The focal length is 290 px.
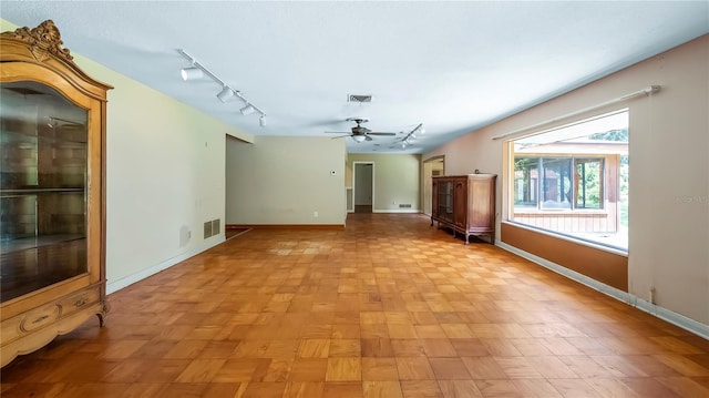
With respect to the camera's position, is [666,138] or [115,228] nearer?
[666,138]

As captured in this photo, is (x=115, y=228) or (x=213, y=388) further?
(x=115, y=228)

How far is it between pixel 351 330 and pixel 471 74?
257 cm

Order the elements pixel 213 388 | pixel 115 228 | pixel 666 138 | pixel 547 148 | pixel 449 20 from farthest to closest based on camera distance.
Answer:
1. pixel 547 148
2. pixel 115 228
3. pixel 666 138
4. pixel 449 20
5. pixel 213 388

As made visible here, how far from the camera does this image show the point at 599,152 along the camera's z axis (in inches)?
206

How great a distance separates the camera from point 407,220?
347 inches

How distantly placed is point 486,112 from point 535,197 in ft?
7.16

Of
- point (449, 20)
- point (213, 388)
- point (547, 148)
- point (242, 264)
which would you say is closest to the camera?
point (213, 388)

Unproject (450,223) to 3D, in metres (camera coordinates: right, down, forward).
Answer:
(2.03, 0.52, 6.23)

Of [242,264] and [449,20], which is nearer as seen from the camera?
[449,20]

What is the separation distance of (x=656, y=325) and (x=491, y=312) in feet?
3.90

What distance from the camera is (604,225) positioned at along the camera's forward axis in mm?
5254

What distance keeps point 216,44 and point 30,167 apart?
4.95 feet

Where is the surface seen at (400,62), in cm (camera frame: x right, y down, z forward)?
(41, -121, 261)

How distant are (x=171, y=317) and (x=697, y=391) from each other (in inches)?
134

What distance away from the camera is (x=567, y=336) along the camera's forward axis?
2.11 m

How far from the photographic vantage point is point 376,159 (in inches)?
428

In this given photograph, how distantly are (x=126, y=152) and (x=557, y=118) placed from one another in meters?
4.86

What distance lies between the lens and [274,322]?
91.5 inches

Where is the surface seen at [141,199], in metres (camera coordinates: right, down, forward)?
(-2.35, 0.00, 3.24)

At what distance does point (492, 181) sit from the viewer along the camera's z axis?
5.30 metres

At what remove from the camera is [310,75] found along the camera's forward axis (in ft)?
9.67

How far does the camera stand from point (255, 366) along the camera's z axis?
5.75 feet
